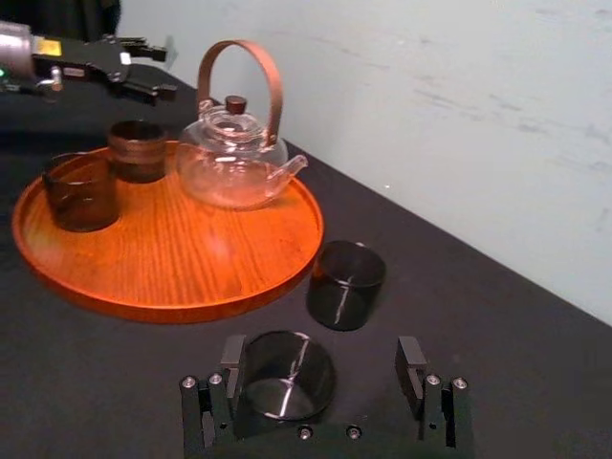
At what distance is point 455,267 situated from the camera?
0.47 metres

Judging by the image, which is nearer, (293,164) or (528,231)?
(293,164)

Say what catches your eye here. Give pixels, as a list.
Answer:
- glass (284, 374)

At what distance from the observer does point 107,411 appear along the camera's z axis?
25.2 cm

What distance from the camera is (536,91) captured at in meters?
0.41

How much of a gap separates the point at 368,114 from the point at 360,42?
101 mm

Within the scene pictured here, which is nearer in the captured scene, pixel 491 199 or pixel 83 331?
pixel 83 331

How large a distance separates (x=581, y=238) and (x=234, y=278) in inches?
15.54

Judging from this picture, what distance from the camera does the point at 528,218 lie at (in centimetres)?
46.3

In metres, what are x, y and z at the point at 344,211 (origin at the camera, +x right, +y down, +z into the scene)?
(0.051, -0.033, 0.527)

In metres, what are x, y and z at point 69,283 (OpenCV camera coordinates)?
(-0.197, 0.040, 0.309)

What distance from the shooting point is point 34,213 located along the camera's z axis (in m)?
0.39

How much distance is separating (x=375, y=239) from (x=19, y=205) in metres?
0.39

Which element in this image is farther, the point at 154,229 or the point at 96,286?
the point at 154,229

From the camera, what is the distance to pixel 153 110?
0.69 metres

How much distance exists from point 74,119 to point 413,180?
54.5 centimetres

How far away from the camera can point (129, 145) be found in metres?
0.44

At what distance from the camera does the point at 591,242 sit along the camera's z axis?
16.74 inches
